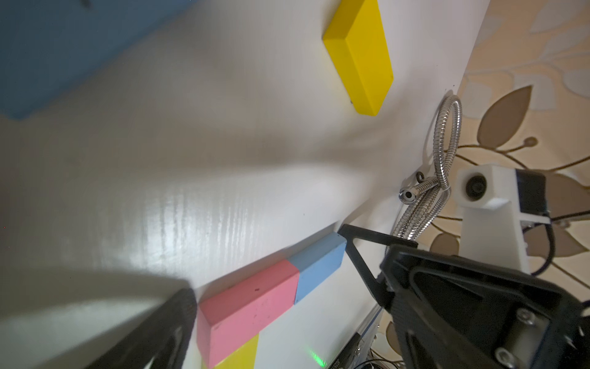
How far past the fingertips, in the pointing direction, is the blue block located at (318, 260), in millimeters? Around 47 millimeters.
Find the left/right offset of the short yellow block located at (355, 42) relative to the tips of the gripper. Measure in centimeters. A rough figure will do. Right 3 centimeters.
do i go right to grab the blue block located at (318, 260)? Yes.
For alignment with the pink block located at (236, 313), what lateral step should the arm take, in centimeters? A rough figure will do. Left 3 centimeters.
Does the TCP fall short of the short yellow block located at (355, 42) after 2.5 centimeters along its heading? Yes.
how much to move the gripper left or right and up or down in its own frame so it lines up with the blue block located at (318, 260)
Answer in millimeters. Right 17 millimeters, then down 26 millimeters.
